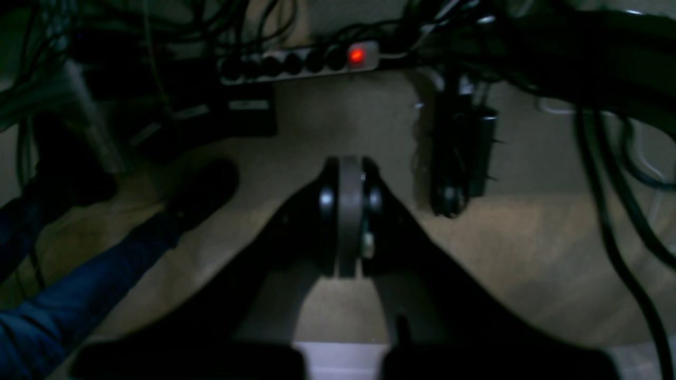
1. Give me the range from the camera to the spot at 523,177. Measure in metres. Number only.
0.643
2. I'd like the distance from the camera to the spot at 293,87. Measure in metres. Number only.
0.581
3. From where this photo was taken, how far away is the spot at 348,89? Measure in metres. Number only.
0.576
